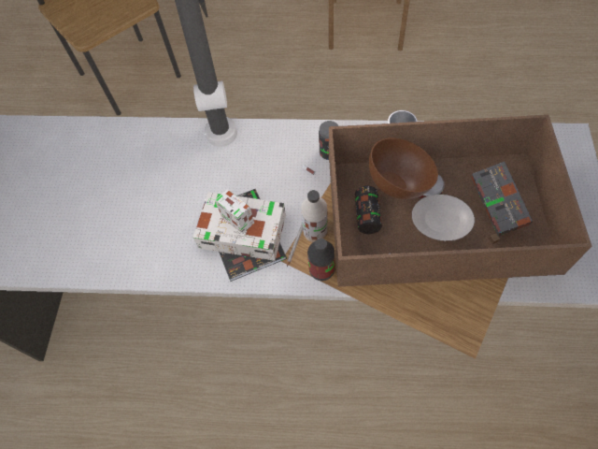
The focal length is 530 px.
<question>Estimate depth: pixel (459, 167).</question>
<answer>~156 cm</answer>
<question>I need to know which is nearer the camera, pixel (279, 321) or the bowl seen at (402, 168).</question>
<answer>the bowl seen at (402, 168)</answer>
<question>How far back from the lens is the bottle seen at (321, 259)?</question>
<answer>~132 cm</answer>
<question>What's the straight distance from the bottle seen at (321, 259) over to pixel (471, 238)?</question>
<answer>~44 cm</answer>
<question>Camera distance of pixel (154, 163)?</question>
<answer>~163 cm</answer>
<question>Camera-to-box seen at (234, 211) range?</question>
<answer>~133 cm</answer>
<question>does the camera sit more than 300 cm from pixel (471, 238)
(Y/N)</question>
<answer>N</answer>
